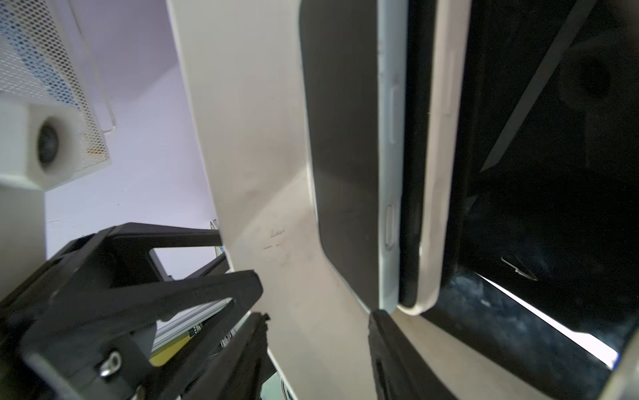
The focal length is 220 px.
Along the viewing direction, how far away is pixel x=231, y=151? Measure in centimetres. Answer in JSON.
=> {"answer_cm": 14.4}
If you stretched a string from pixel x=276, y=121 straight to pixel x=231, y=151, how long would it be? Measure in centimetres. Answer in JSON.
=> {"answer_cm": 3.5}
Of the two, pixel x=51, y=123 and pixel x=276, y=121, which one is farther back? Answer in JSON.
=> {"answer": "pixel x=51, y=123"}
If you measured straight from pixel x=78, y=117 to pixel x=241, y=197 with a ruler, what would you get? Measure in centimetres. Answer in JSON.
=> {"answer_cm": 23.9}
Guess how far pixel x=78, y=117 is from the lens. Measure in centimetres. Answer in JSON.
=> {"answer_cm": 24.2}
Does pixel x=241, y=197 or pixel x=133, y=166 sit farther from the camera? Answer in JSON.
=> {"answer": "pixel x=133, y=166"}
Find the depth of pixel x=123, y=147. Measure in centimetres. Answer in JSON.
=> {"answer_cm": 37.3}
What is the true 3D distance from pixel x=123, y=147 to pixel x=51, y=123? Measure in centimetres. Answer in JSON.
=> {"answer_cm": 15.7}
